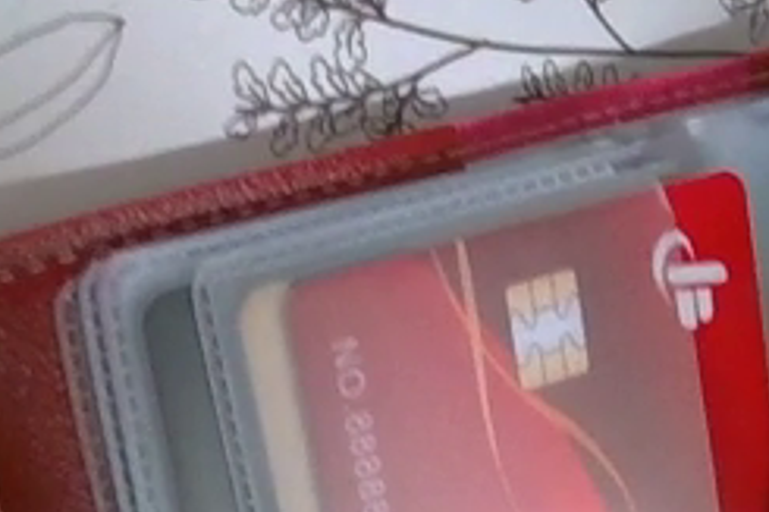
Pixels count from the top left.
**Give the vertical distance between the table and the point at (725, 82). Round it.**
0 cm

